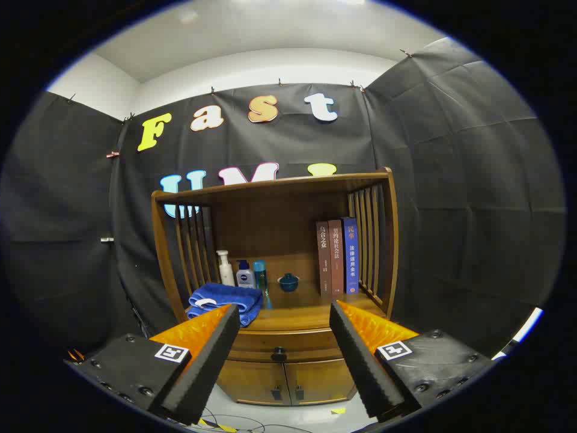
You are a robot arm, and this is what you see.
Operator: From this vantage point, how far off is the dark round knob at 278,355? Give it in centimetres.
Robot: Around 34.4 cm
Operator: Please tell me whether the countertop at 309,313 or the surface at 244,325 is farther from the camera.
Robot: The countertop at 309,313
Operator: Let me know the depth of the white pump bottle at 225,269. Give it in centimetres.
Robot: Around 59.2 cm
Operator: Give the 3D distance separating the top shelf at 279,183 and the small teal bowl at 288,281. Give it in centimetres.
Robot: Around 38.6 cm
Operator: How do the surface at 383,175 and the surface at 231,226 compare, which is closer to the camera?
Robot: The surface at 383,175
Operator: So how far away from us is the surface at 196,194 in this picture? Give it in centimetres.
Robot: Around 39.0 cm
